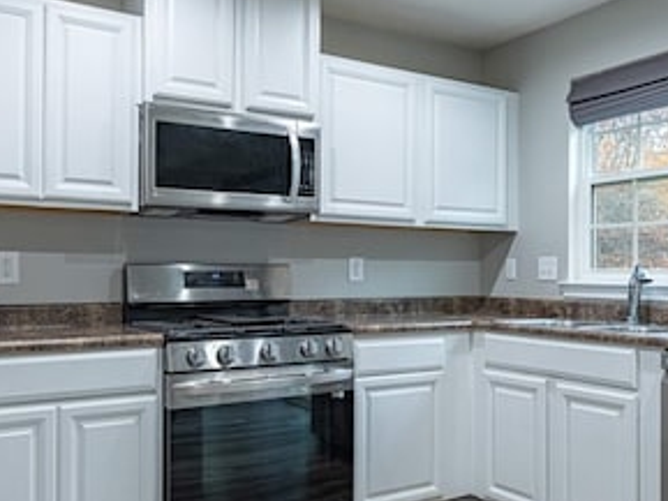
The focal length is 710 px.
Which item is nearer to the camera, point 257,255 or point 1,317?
point 1,317

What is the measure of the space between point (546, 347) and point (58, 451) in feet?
6.01

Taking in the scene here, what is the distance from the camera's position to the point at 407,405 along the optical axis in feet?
10.0

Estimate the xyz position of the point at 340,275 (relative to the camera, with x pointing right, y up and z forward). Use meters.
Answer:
(0.04, -0.13, 3.61)

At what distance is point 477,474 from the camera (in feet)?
10.5

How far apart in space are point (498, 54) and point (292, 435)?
250 cm

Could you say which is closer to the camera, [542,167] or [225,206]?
[225,206]

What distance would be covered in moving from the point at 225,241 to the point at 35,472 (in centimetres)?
131

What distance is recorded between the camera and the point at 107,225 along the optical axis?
2.99 meters

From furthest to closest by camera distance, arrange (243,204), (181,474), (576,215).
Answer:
(576,215), (243,204), (181,474)

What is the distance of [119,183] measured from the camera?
276cm

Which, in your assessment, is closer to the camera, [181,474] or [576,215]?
[181,474]

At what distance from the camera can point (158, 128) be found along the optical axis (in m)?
2.77

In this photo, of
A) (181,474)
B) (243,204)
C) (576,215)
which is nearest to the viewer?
(181,474)

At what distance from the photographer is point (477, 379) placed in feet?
10.5

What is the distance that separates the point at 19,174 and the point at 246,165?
834 mm

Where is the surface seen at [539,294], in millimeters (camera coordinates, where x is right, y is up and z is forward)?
(1082, -234, 3706)

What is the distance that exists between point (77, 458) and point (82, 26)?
1543 mm

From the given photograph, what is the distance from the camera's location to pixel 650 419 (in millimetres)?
2406

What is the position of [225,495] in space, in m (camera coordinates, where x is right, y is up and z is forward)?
(-0.39, -0.88, 2.54)

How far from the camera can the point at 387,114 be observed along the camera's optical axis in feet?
11.2

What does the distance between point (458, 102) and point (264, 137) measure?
1.18m

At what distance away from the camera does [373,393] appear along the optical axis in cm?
297
